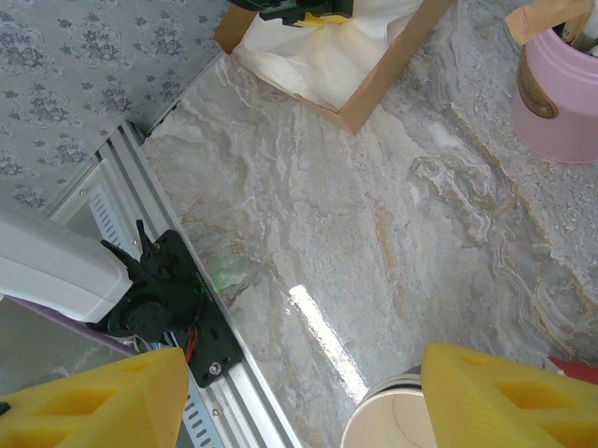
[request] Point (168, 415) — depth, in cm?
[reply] 8.3
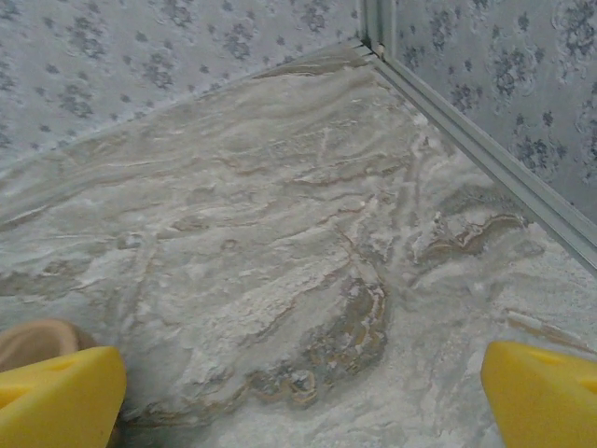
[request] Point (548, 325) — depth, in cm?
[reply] 23.2
